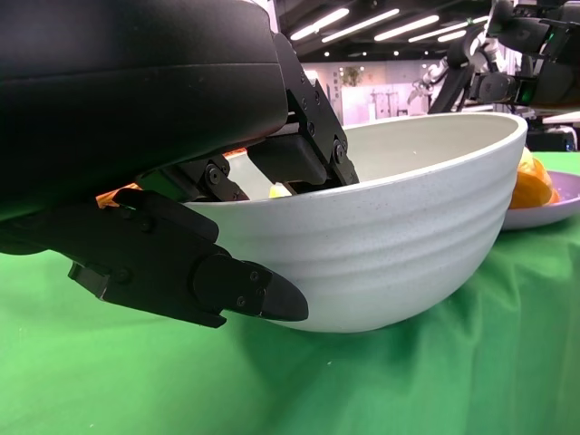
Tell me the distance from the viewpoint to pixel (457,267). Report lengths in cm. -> 14.4
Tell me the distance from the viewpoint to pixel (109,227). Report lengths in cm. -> 7.7
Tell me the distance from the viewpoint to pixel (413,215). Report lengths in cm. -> 11.5
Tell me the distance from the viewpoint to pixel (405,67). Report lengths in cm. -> 577.8
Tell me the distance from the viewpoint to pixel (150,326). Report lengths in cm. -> 22.7
